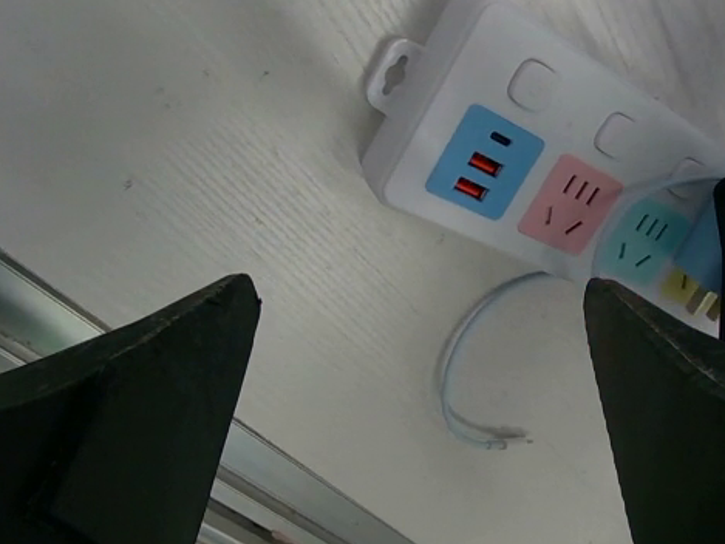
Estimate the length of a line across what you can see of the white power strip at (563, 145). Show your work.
Real size ≈ 7.6 cm
Edge pixels: (516, 257), (598, 63)
Apparent size = √((598 − 516)² + (257 − 63)²) = 211 px
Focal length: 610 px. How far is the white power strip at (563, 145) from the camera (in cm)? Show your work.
Depth = focal length × real size / apparent size = 610 × 7.6 / 211 = 22.0 cm
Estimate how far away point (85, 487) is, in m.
0.080
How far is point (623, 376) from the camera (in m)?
0.120
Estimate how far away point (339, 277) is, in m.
0.248
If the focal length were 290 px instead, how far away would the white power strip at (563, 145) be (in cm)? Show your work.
Depth = focal length × real size / apparent size = 290 × 7.6 / 211 = 10.4 cm
